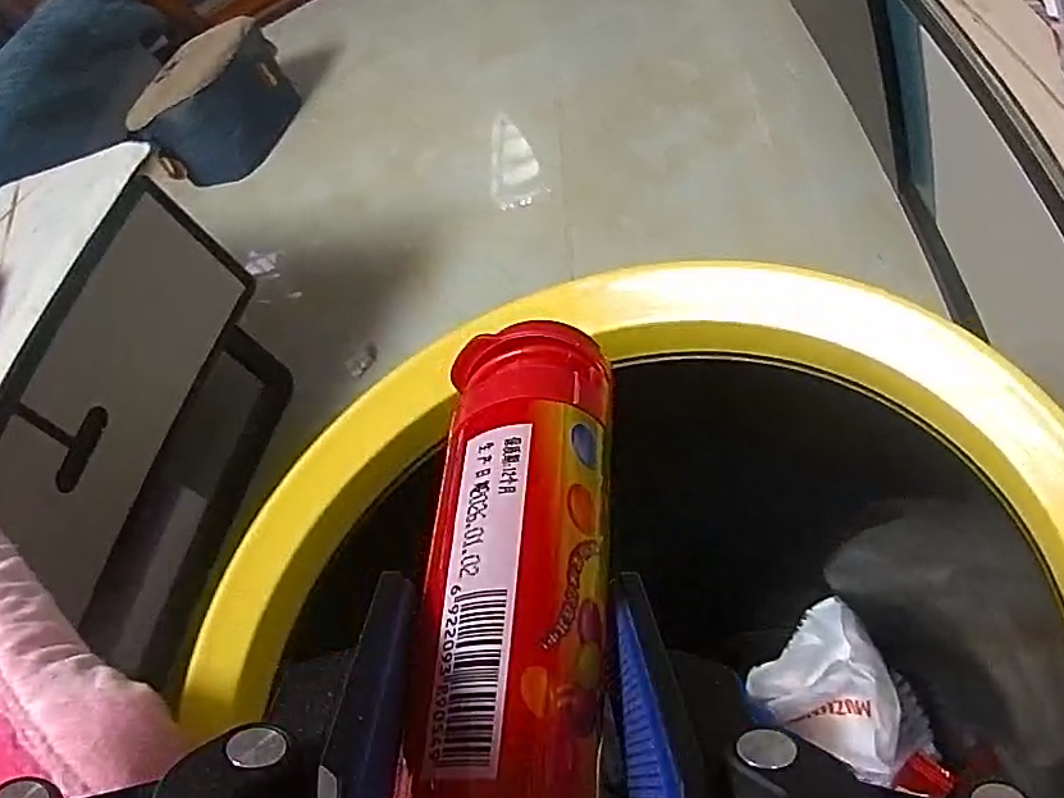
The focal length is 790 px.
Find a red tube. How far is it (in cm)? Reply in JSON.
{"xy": [498, 775], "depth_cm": 9.3}
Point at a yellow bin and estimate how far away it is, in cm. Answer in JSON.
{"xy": [740, 342], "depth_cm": 21.5}
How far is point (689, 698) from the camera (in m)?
0.088
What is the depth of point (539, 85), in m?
1.234
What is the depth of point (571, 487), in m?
0.120
